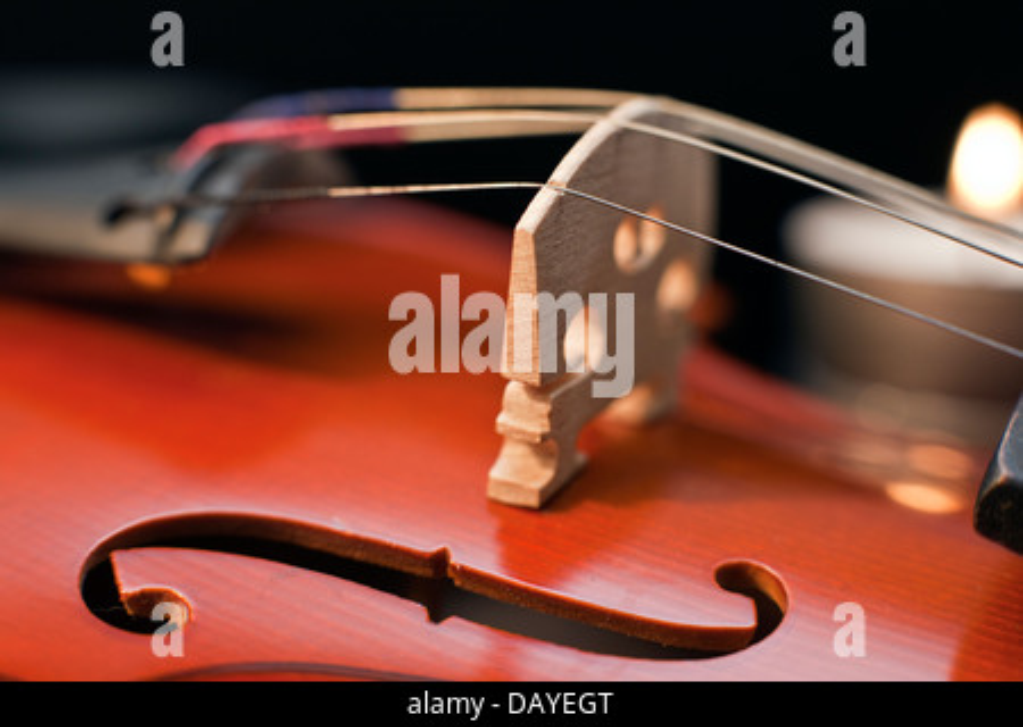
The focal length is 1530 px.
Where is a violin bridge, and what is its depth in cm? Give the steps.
Location: (603, 294)
Opposite edges: (526, 503), (662, 112)
Apparent size = √((662 - 526)² + (503 - 112)²) = 414 px
Actual size ≈ 3.6 cm
Depth = focal length × actual size / apparent size = 1530 × 3.6 / 414 = 13.3 cm
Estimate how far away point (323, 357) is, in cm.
16.4
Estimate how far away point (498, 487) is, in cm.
13.1
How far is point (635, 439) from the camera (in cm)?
14.7
